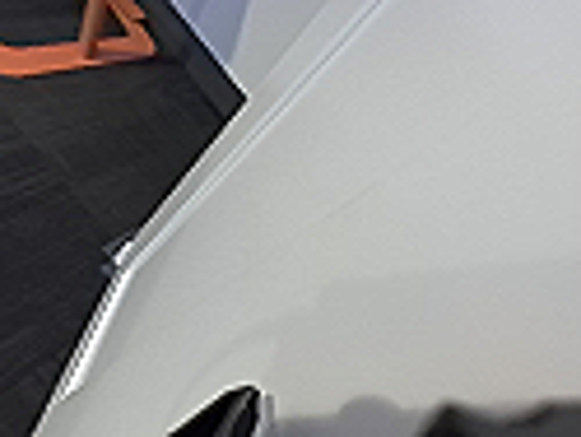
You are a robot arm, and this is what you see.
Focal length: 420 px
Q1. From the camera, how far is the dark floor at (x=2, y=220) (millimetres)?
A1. 713 mm

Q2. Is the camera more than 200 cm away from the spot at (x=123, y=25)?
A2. no

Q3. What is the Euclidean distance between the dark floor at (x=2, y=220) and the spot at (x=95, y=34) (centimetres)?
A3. 45.6 cm

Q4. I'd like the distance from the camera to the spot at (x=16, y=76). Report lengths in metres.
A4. 0.844 m

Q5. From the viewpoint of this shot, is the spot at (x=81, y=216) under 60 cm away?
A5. no

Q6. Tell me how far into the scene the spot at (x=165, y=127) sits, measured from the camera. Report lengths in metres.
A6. 1.019 m

